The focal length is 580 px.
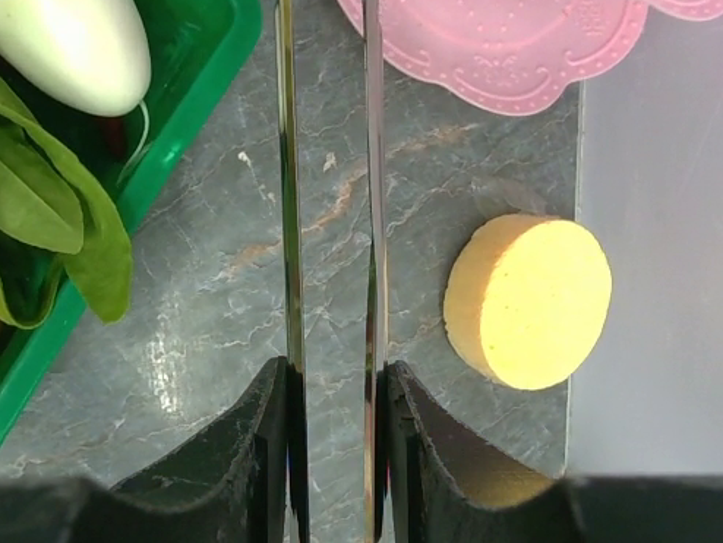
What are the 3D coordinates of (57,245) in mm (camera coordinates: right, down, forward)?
(-105, -9, 194)

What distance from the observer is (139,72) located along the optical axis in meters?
0.214

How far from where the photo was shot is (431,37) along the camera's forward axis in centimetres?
32.3

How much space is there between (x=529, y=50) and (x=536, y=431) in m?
0.264

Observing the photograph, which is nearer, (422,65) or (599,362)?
(422,65)

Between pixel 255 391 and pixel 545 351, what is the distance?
10.97 inches

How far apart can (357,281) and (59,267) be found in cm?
16.8

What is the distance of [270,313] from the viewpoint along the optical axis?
31.6 centimetres

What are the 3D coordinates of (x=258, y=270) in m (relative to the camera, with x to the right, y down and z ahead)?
(-0.056, -0.001, 0.309)

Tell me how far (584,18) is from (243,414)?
1.167ft

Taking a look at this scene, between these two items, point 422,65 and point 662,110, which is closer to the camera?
point 422,65

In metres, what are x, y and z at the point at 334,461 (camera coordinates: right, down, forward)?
(-0.017, 0.118, 0.349)

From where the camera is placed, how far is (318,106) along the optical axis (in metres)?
0.310

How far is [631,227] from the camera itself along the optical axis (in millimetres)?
426

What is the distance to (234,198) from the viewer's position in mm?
297

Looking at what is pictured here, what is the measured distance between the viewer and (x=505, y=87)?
0.344 meters

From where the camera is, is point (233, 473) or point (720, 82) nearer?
point (233, 473)

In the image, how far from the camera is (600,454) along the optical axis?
1.519 ft

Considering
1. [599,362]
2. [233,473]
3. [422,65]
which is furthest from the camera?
[599,362]

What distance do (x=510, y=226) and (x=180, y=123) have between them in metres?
0.209

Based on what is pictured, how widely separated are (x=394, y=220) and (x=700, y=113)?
0.684ft

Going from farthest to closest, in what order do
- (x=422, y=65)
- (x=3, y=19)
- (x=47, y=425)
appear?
(x=422, y=65) → (x=47, y=425) → (x=3, y=19)

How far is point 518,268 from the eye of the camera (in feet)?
1.116
